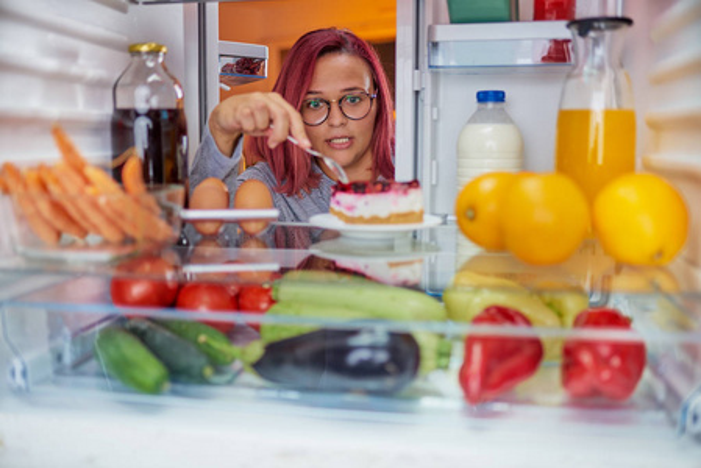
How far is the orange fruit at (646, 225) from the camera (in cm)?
73.6
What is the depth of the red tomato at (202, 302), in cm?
75.0
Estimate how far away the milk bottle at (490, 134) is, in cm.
146.3
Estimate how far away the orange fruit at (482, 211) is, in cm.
85.2
